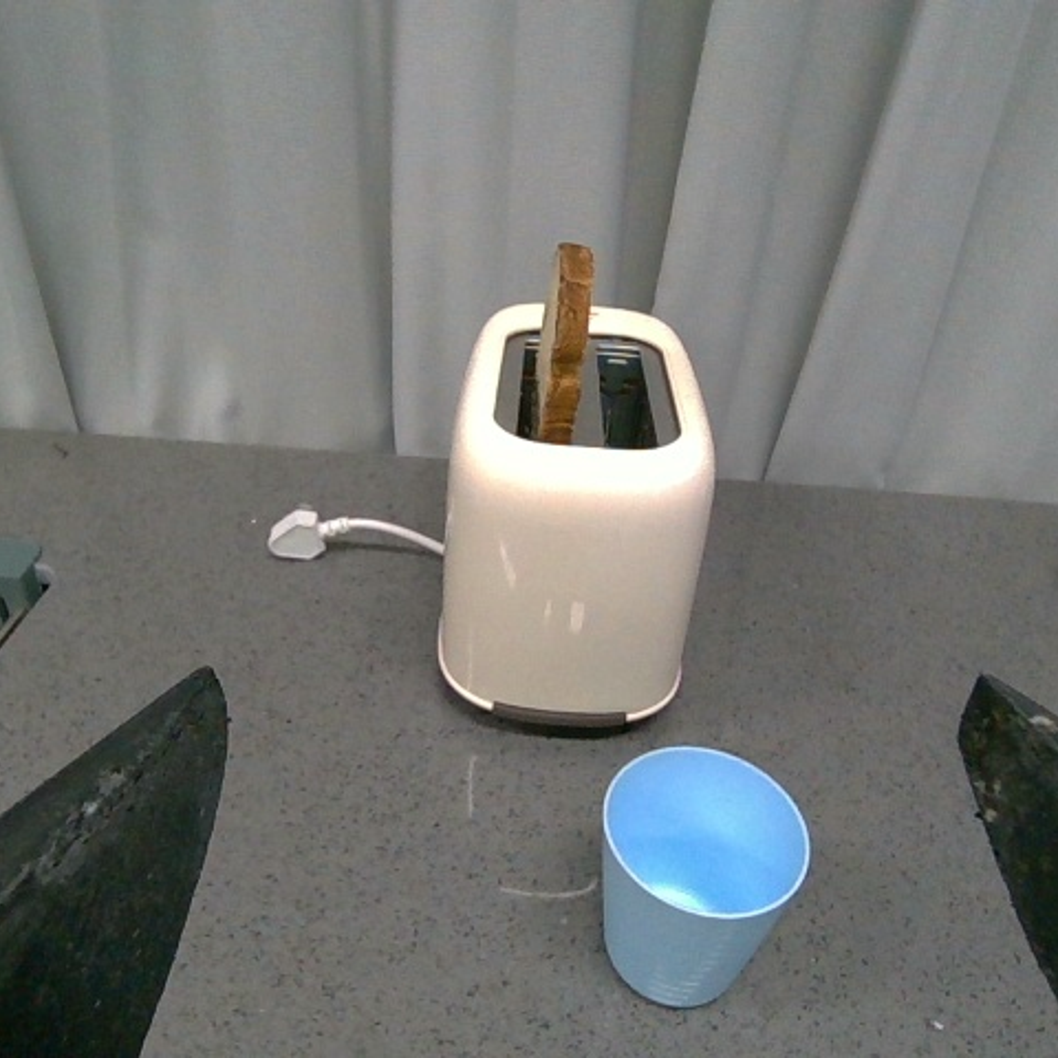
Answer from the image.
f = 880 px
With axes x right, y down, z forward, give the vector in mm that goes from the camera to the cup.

85, 125, 374

